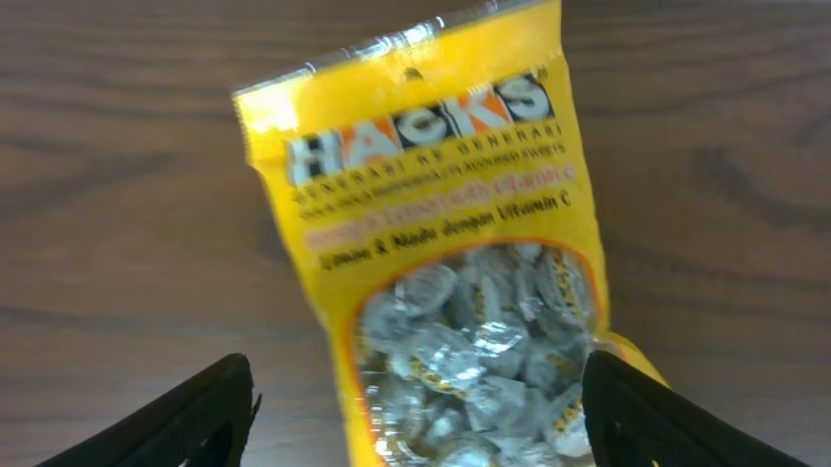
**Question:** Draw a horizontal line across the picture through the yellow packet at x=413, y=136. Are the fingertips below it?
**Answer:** yes

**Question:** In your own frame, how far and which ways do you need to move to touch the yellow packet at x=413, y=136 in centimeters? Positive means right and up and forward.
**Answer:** [0.0, 4.3, 6.4]

